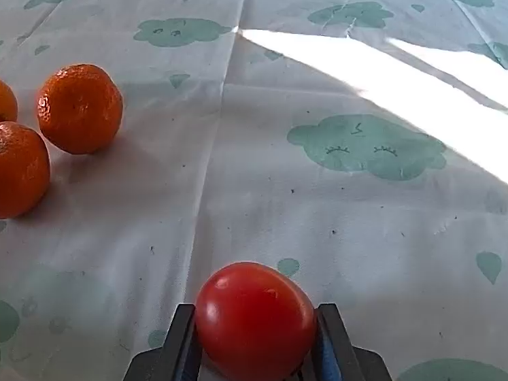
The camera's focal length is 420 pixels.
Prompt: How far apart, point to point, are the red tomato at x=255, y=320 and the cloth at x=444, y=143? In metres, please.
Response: 0.135 metres

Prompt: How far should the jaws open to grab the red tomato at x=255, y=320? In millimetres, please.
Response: 33 millimetres

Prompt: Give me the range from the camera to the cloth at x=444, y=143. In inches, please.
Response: 7.2 inches

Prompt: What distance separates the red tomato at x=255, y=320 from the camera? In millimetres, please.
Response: 100 millimetres

